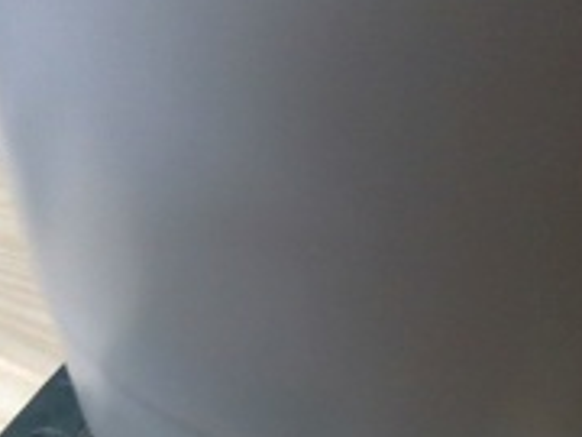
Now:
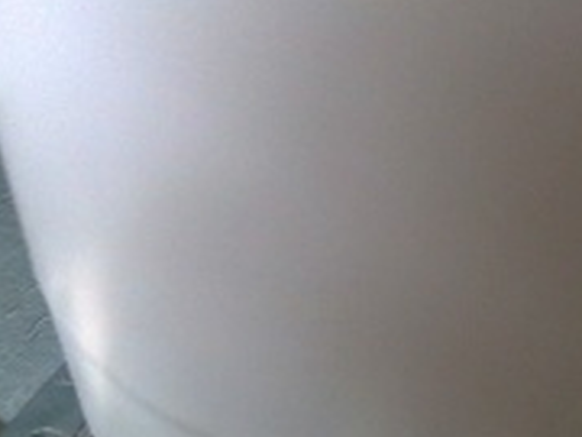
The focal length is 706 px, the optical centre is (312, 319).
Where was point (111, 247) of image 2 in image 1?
moved
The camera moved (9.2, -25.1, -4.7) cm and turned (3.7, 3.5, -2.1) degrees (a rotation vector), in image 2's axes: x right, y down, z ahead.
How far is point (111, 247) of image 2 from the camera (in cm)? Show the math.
Match in image 1: it moved, so can't triangulate
Depth by eye: about 4.9 cm
